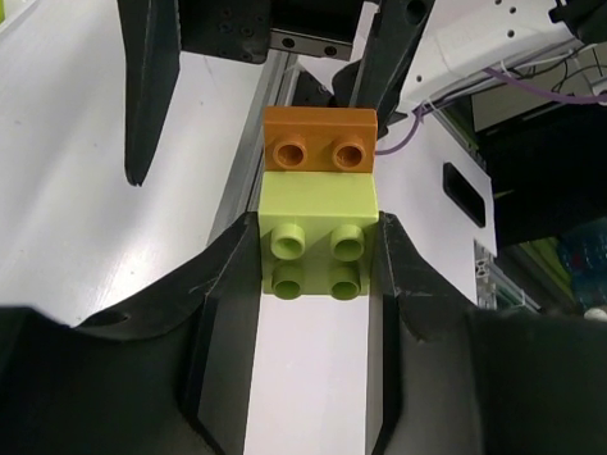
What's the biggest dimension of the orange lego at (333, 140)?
3.1 cm.
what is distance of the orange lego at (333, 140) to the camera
14.2 cm.
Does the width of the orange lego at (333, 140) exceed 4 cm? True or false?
False.
